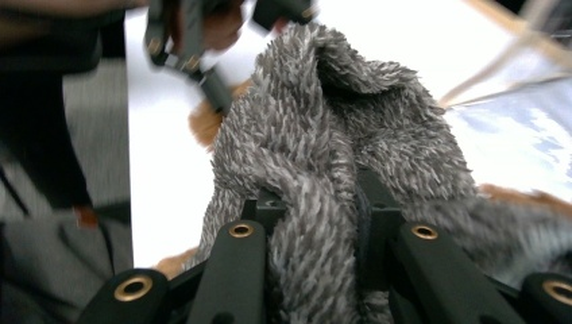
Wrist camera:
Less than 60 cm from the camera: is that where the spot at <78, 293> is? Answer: yes
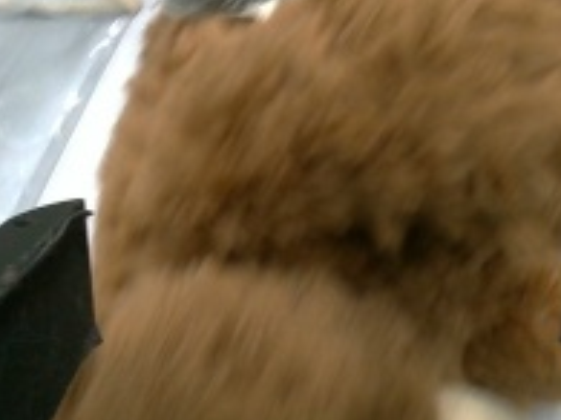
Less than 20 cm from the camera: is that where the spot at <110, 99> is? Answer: no
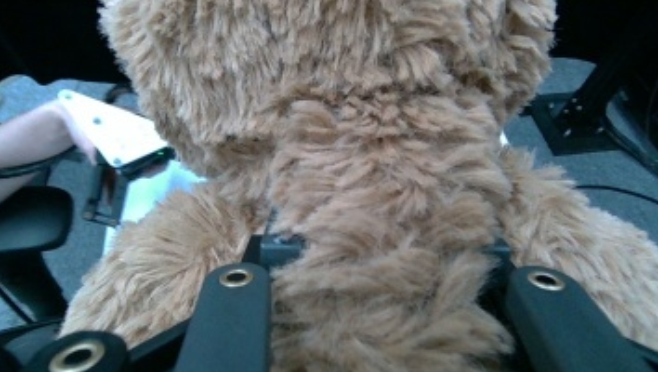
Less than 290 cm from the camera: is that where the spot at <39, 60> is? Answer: yes
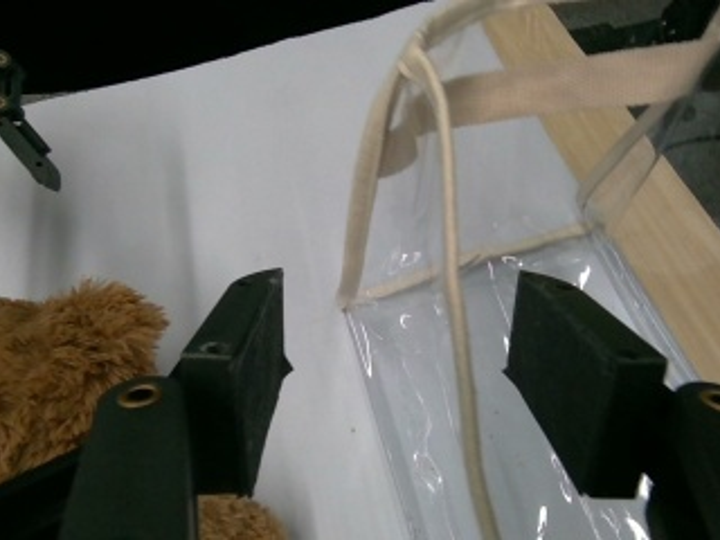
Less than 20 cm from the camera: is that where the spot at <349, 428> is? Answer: no
